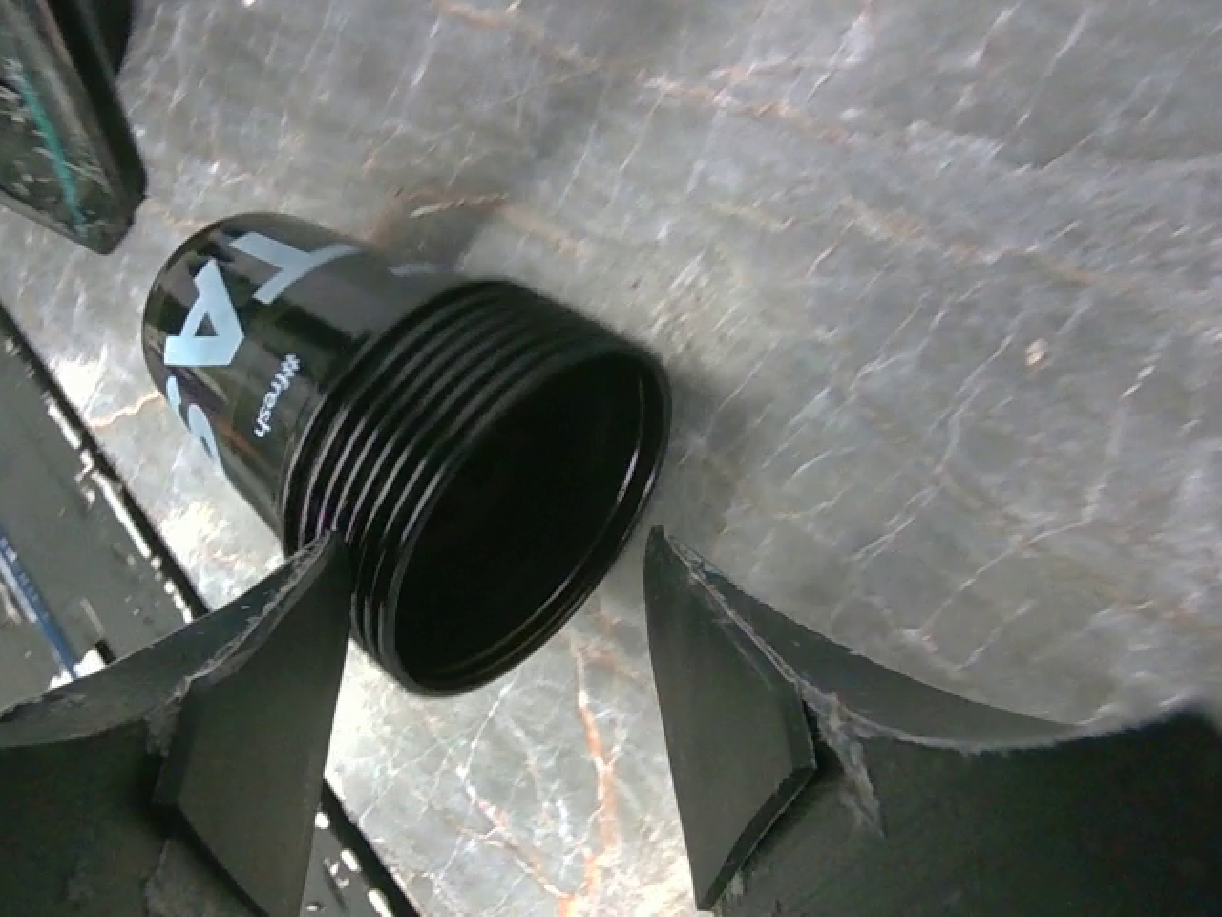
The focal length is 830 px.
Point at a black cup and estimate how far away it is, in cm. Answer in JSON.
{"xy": [422, 415], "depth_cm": 15.1}
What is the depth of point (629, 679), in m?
0.220
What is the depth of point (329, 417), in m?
0.159
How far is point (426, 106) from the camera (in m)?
0.253
